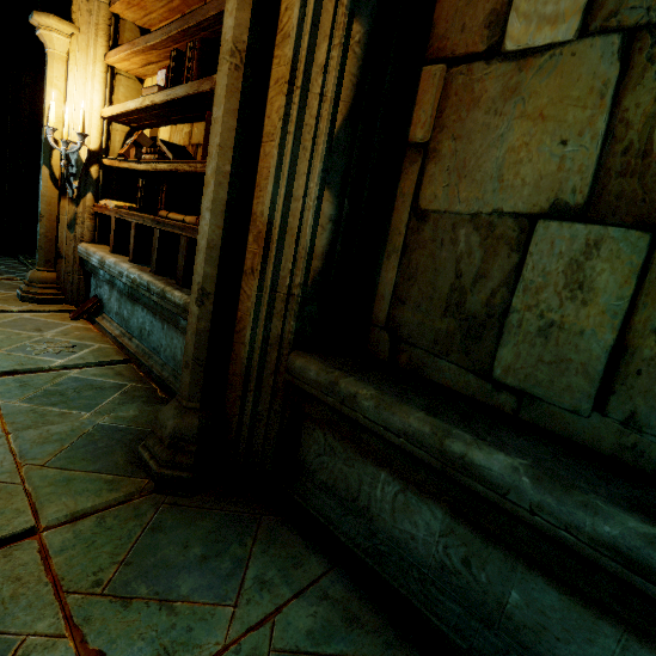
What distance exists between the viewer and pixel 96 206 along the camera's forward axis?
4663 millimetres

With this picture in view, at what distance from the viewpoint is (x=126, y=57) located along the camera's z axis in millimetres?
4045

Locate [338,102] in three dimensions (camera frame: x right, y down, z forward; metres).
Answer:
(0.06, -1.11, 1.82)

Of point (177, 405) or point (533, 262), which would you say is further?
point (177, 405)

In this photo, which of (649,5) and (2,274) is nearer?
(649,5)

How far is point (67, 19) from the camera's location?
4.29 meters

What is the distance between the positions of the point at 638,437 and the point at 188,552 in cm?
193

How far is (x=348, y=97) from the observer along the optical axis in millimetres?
1801

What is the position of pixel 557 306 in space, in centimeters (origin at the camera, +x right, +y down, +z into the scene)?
(98, -10, 158)

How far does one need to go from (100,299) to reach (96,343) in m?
1.05

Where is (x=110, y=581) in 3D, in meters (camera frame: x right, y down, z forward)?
(-0.85, 1.00, 1.62)

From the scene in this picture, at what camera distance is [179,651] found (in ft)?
4.64

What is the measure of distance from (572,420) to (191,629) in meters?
1.68

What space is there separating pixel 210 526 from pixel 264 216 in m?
1.55

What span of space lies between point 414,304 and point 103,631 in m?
1.84

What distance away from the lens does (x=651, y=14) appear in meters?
1.30

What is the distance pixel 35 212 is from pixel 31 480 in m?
7.72

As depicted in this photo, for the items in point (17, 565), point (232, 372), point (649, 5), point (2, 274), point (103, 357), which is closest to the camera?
point (649, 5)

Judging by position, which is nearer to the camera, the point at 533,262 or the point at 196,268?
the point at 533,262

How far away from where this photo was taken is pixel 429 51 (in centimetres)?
193

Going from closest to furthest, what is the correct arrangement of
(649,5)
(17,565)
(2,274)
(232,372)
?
(649,5) < (17,565) < (232,372) < (2,274)

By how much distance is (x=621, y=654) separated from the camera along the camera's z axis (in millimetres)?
1234

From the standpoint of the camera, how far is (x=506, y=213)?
1705 mm
